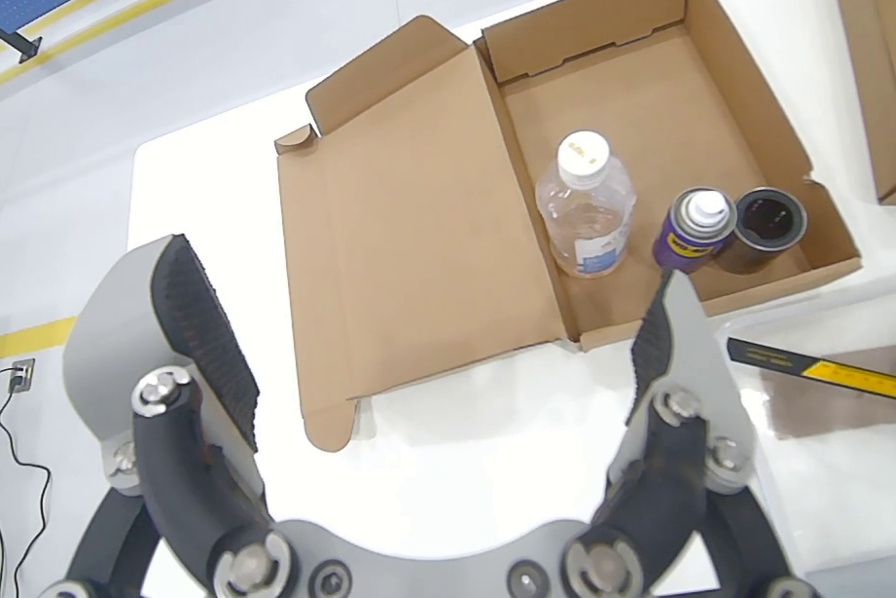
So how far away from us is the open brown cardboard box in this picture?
0.480 m
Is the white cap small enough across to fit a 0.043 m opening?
yep
